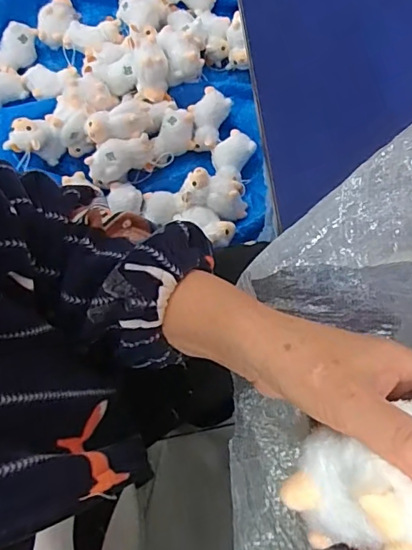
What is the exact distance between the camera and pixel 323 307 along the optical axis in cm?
32.0

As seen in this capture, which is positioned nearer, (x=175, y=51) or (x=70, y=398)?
(x=70, y=398)

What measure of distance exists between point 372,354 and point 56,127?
0.743m

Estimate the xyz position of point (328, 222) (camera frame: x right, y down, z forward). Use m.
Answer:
(0.077, -0.034, 0.287)

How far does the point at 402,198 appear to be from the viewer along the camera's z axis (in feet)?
0.880

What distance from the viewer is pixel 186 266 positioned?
29.7 centimetres

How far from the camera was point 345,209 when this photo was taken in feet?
0.930

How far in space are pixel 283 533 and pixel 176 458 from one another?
0.533 m

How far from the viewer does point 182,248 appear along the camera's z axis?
30.0 centimetres

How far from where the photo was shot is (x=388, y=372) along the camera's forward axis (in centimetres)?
25.2

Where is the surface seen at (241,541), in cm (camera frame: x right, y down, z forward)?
(2.4, 15.7, 31.5)

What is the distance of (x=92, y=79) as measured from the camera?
0.864 metres

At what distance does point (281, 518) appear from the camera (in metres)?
0.309

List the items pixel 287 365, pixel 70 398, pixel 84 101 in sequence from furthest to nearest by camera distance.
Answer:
pixel 84 101 > pixel 70 398 > pixel 287 365

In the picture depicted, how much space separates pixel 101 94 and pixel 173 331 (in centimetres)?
69.6

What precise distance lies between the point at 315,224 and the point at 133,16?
83.2 cm

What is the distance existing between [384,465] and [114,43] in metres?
0.944

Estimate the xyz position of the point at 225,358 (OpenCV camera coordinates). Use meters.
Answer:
(0.013, 0.045, 0.284)

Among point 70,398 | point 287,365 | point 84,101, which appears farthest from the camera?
point 84,101

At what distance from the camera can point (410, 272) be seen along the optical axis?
318 mm

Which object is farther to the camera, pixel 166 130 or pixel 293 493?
pixel 166 130

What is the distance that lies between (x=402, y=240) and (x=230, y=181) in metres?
0.586
